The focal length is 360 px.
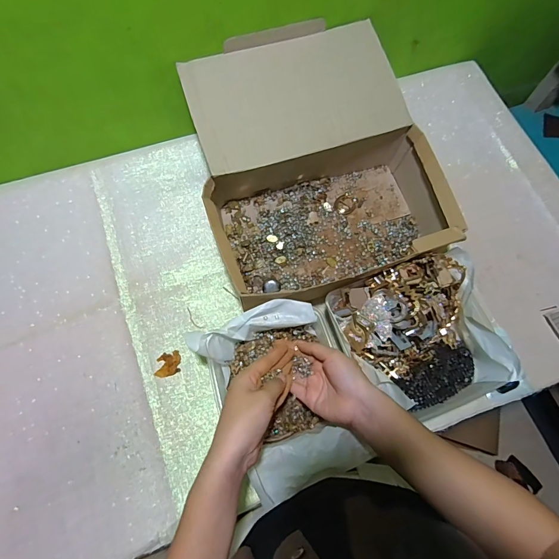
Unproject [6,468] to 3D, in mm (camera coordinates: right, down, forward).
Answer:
(-359, 249, 470)

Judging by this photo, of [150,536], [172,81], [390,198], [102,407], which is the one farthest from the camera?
[390,198]

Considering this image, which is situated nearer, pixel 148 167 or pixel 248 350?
pixel 248 350

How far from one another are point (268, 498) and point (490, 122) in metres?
0.714

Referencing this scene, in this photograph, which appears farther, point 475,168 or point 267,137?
point 475,168

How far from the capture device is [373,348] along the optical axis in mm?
479

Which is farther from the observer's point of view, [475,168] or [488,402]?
[475,168]

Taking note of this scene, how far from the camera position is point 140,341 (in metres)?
0.528

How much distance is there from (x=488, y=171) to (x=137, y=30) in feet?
1.996

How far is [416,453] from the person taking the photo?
0.355 m

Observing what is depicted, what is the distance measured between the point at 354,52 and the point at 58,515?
30.11 inches

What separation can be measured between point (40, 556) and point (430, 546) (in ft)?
1.518

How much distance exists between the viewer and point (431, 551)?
0.808 feet

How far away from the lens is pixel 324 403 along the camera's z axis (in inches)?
16.16

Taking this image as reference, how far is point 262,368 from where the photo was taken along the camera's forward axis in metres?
0.386

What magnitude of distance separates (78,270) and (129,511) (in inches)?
13.71

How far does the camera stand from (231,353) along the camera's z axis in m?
0.491

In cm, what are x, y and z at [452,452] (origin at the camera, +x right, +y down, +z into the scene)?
(17.0, 16.9, 35.0)

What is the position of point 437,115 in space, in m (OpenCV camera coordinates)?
(0.299, -0.309, 0.675)

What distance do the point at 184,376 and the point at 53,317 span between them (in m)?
0.221

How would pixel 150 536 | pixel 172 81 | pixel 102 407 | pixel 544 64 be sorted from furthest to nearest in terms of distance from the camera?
1. pixel 544 64
2. pixel 172 81
3. pixel 102 407
4. pixel 150 536

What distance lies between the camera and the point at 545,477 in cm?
112.5

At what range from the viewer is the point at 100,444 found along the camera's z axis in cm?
47.9
